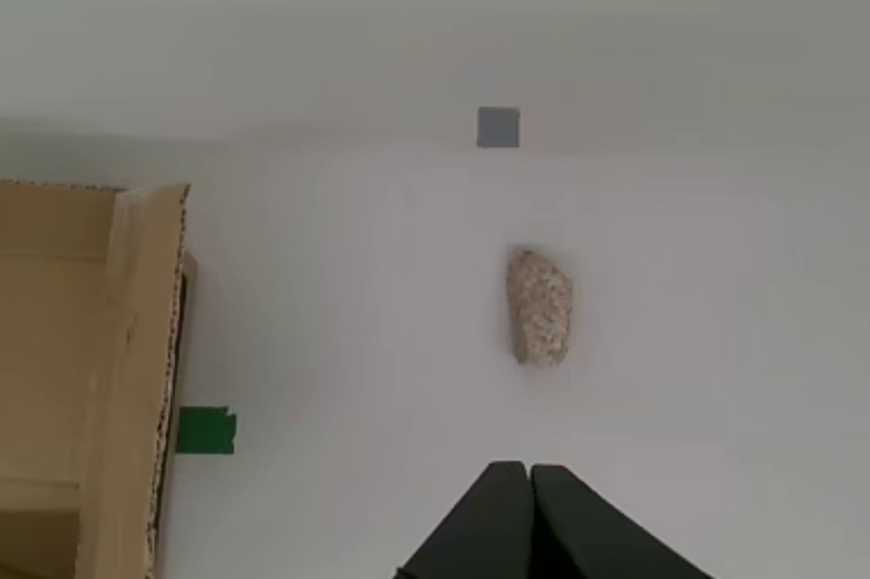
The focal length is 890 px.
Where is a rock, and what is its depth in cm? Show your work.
Pixel: (541, 291)
Endpoints: (512, 308), (571, 308)
Apparent size = 571 - 512 = 59 px
Physical size ~ 3.3 cm
Distance = focal length * physical size / apparent size = 890 * 3.3 / 59 = 49.8 cm
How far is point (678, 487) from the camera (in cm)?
48.2
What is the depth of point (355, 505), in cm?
47.8
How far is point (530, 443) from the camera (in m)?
0.49
